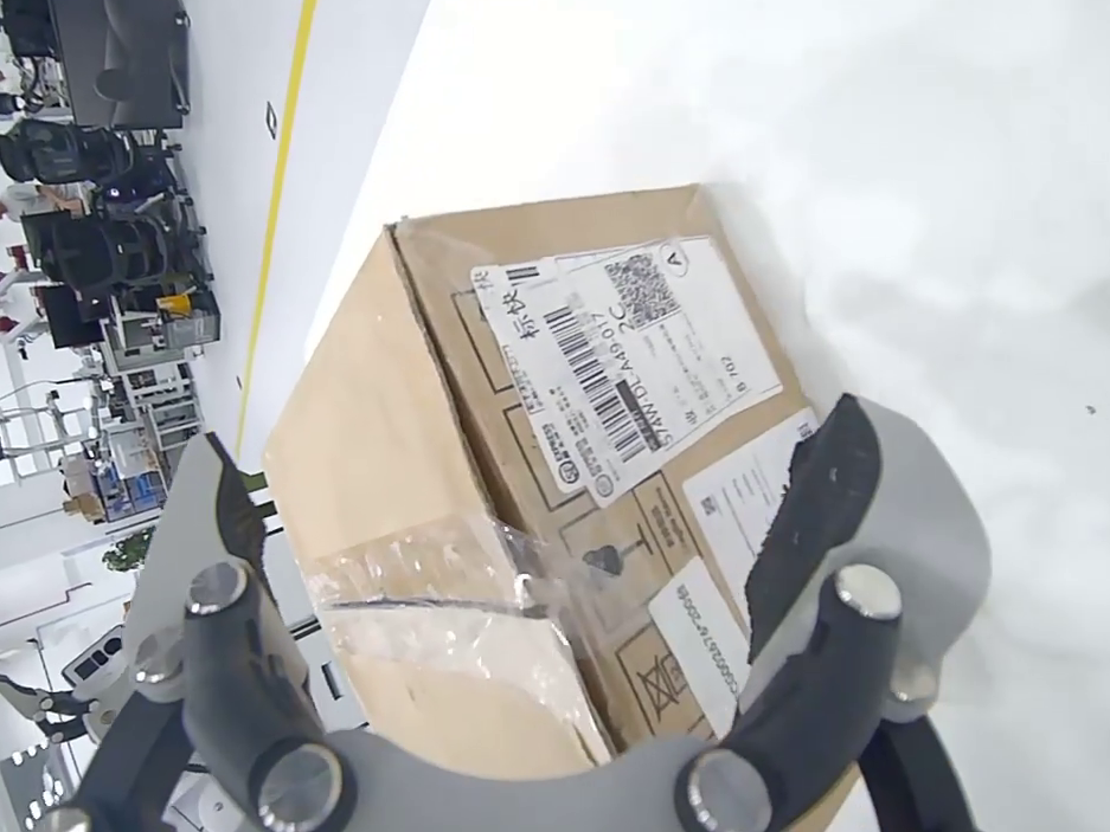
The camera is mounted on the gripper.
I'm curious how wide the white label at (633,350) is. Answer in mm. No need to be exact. 77 millimetres
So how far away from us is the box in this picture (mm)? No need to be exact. 163 millimetres
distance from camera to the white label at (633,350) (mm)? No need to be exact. 195 millimetres
